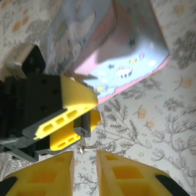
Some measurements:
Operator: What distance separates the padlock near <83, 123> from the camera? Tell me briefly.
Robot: The padlock near <83, 123> is at a depth of 150 mm.
